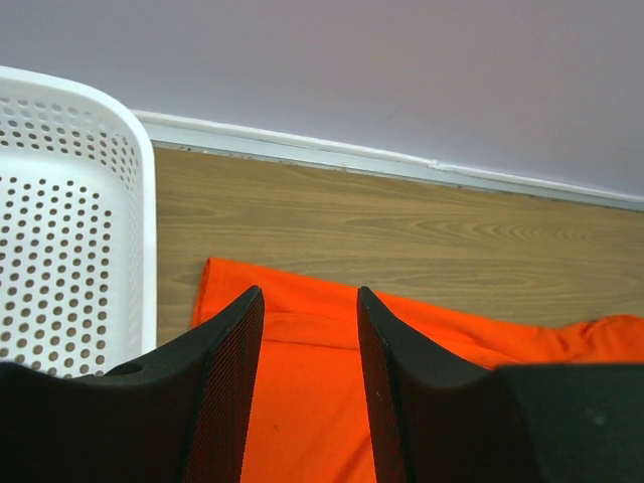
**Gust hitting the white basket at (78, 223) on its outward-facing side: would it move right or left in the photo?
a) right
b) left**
a) right

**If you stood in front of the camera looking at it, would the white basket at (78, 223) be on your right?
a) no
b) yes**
b) yes

